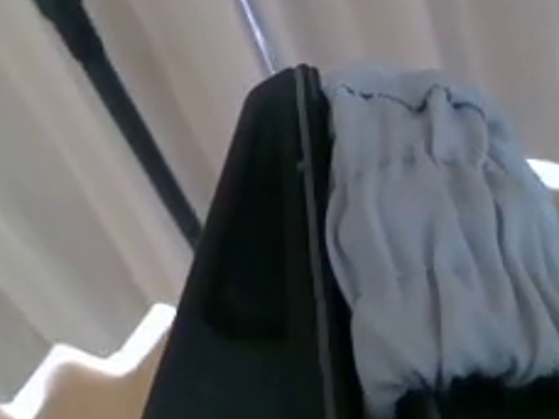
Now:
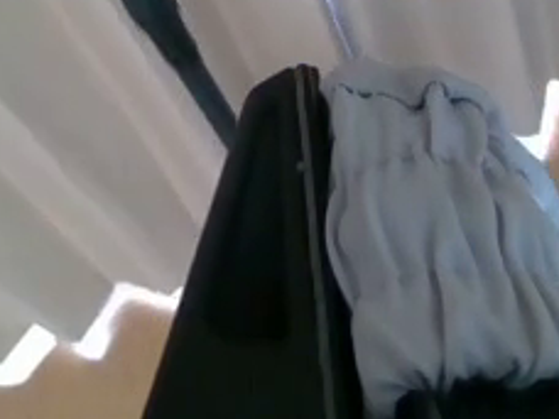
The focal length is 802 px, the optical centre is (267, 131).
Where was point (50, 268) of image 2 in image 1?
out of view
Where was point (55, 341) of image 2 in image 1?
out of view
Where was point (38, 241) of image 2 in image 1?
out of view
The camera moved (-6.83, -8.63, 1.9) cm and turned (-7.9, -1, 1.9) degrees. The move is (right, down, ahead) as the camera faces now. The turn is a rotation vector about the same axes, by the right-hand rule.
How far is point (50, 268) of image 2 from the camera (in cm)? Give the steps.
In image 1: out of view, so can't triangulate
Depth by eye ≈ 120.0 cm
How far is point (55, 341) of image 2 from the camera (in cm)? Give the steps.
In image 1: out of view, so can't triangulate
Depth by eye ≈ 134.1 cm
